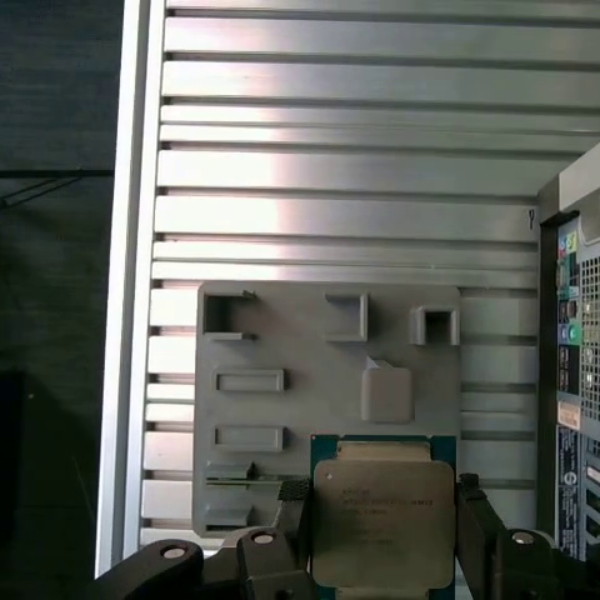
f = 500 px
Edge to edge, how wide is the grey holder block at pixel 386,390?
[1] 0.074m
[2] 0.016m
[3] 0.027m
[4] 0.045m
3

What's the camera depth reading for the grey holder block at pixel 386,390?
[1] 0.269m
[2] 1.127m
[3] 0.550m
1

